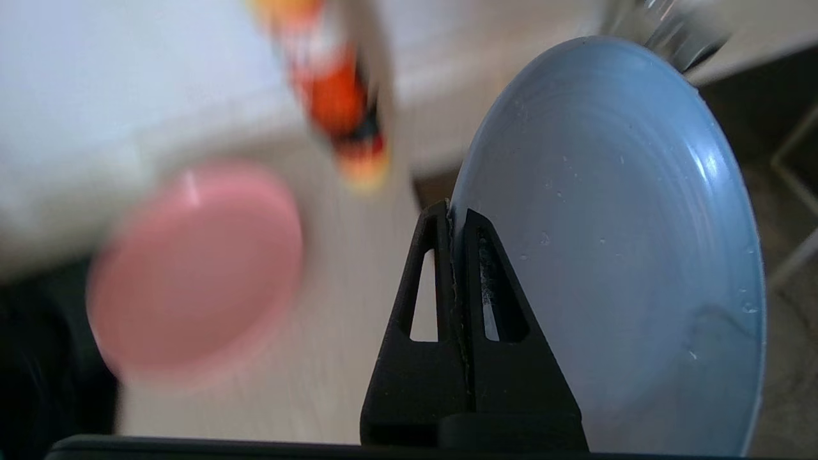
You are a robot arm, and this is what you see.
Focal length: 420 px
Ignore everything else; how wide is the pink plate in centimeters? 21.7
